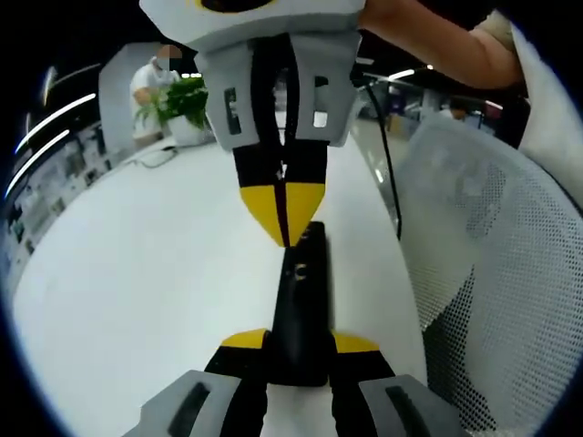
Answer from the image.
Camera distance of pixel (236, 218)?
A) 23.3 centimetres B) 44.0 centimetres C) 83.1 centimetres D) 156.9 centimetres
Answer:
A
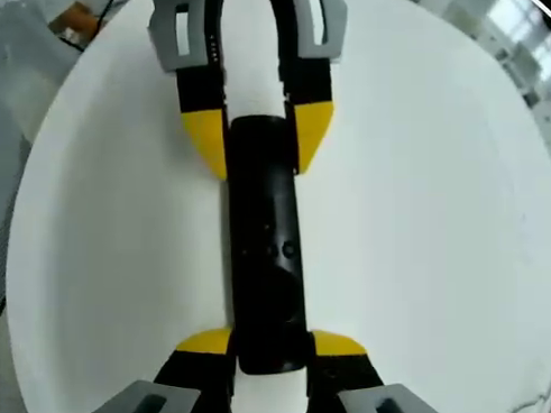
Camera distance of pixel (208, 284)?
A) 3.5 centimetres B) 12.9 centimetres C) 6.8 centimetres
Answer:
B
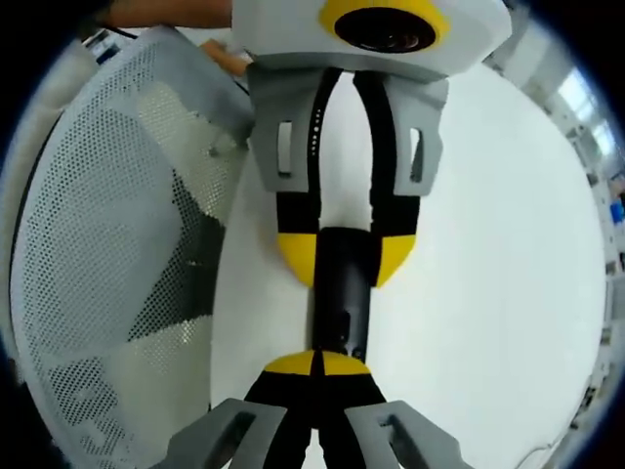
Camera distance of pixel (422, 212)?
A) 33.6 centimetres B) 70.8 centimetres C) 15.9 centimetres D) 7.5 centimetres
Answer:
C
